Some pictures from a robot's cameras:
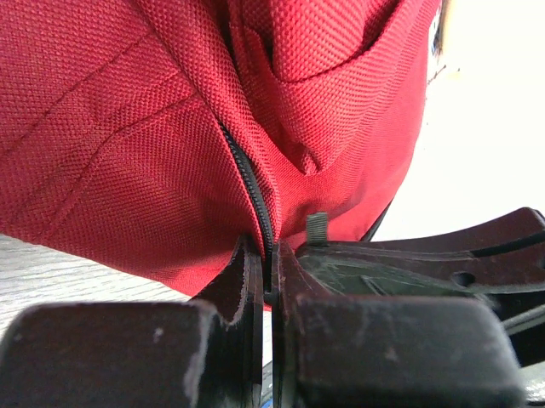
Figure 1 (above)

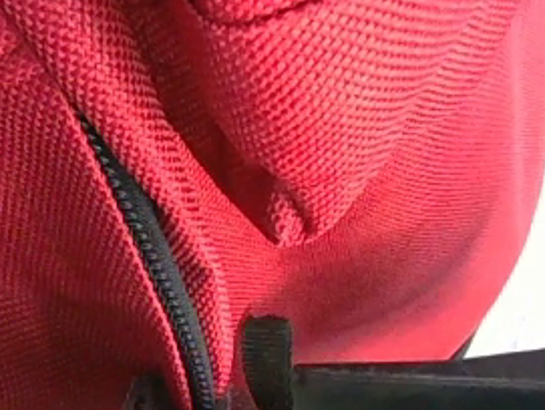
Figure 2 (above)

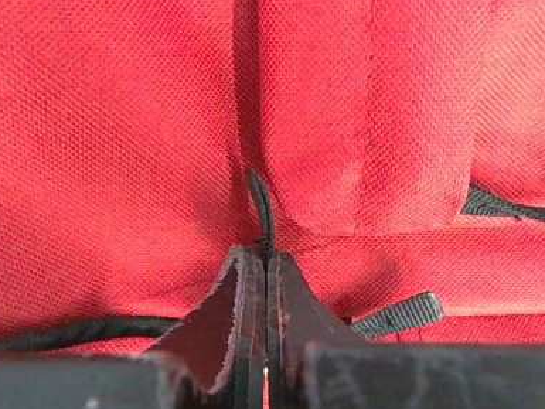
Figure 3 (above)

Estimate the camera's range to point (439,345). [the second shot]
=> 26 cm.
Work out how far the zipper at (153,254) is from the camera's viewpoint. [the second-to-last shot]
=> 12 cm.
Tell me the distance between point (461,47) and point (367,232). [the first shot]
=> 51 cm.
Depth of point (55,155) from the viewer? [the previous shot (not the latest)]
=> 12 cm.
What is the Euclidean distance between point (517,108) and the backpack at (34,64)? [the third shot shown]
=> 11 cm.
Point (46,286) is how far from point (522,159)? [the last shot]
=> 12 cm.
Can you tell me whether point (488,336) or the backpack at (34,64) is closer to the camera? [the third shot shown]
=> The backpack at (34,64).
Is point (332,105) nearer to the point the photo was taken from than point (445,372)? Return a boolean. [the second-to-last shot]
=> True
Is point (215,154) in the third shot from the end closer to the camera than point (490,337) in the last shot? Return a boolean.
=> True
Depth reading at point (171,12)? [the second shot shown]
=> 11 cm.
